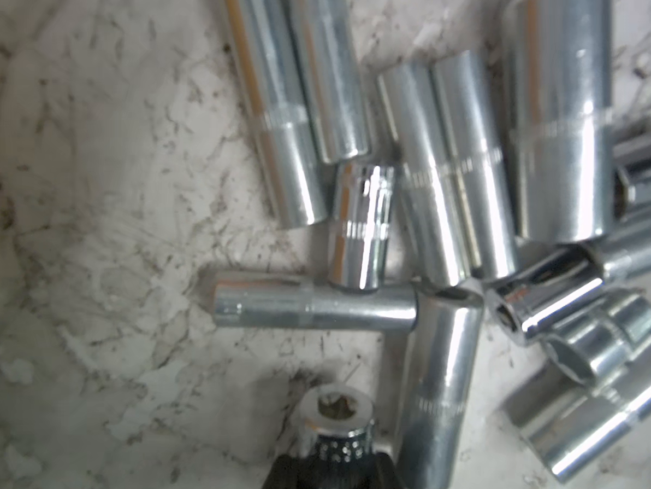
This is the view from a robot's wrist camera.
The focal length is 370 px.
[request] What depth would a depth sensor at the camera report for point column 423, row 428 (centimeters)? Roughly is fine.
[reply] 8
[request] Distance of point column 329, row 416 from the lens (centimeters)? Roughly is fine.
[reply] 8
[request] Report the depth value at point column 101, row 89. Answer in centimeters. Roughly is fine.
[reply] 7
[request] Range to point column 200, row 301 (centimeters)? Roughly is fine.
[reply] 9
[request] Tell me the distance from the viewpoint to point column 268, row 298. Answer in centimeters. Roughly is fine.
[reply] 8
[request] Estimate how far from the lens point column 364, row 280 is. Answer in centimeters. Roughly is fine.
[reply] 8
